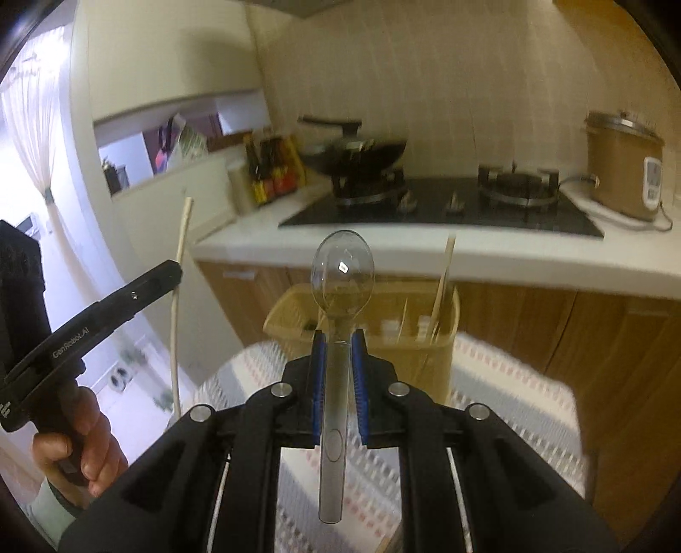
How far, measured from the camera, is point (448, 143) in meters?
0.764

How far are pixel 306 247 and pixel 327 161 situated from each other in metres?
0.248

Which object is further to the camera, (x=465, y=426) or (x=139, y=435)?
(x=139, y=435)

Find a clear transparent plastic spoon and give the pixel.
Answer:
(341, 272)

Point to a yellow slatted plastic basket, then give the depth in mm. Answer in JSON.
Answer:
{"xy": [442, 340], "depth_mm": 188}

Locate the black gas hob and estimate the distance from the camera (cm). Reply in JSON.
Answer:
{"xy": [442, 209], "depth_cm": 50.2}

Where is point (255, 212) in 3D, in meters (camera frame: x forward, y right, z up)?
(0.847, -0.284, 0.219)

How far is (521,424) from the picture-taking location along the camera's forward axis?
209mm

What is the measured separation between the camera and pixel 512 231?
37.6 centimetres

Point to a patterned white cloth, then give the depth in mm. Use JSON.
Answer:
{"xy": [502, 374], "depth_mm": 275}

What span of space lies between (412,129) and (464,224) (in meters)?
0.567

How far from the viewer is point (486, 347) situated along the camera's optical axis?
1.054ft

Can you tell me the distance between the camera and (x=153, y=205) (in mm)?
619

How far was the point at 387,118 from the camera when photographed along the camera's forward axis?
81.3cm

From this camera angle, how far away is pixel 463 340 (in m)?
0.347

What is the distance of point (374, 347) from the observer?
210mm

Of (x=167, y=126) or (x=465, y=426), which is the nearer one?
(x=465, y=426)

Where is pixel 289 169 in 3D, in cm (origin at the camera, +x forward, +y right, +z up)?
(96.1, -19.2, 42.0)

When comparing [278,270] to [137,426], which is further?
[137,426]

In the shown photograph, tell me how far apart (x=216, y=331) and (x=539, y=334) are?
3.160 ft

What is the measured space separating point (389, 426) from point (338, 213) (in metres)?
0.586
